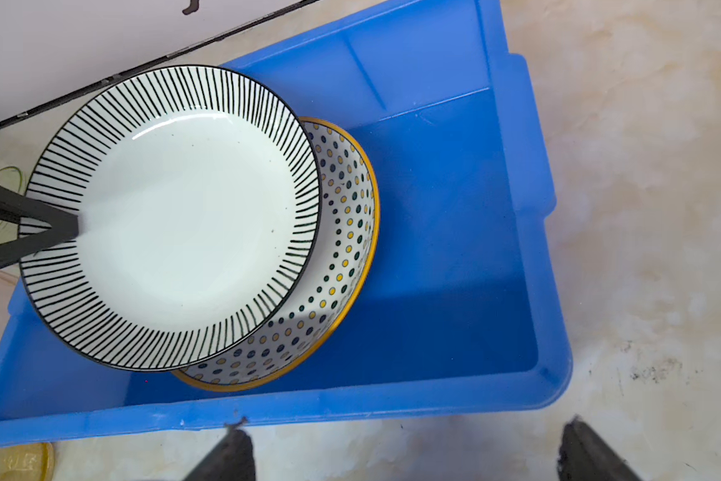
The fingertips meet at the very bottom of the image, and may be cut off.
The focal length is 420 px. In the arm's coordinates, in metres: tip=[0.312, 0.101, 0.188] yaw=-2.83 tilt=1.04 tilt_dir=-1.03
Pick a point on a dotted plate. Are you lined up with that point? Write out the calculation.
Dotted plate: at (287, 339)
Where the gripper would land if it went straight down: (516, 460)
Gap right in the image ≈ -0.139 m
Gap up in the image ≈ 0.069 m
Image right, in the arm's axes = (cos(yaw), sin(yaw)) = (cos(-2.83), sin(-2.83)) = (-0.952, -0.307)
Image up, in the arm's axes = (-sin(yaw), cos(yaw)) = (0.307, -0.952)
Move = gap right × image right + gap up × image up = -0.139 × (-0.952, -0.307) + 0.069 × (0.307, -0.952) = (0.154, -0.023) m
Target = tip + move = (0.312, 0.101) + (0.154, -0.023) = (0.466, 0.078) m
Distance to move = √(0.154² + (-0.023)²) = 0.156 m
Lined up (within 0.02 m)? 0.156 ≥ 0.02, so no
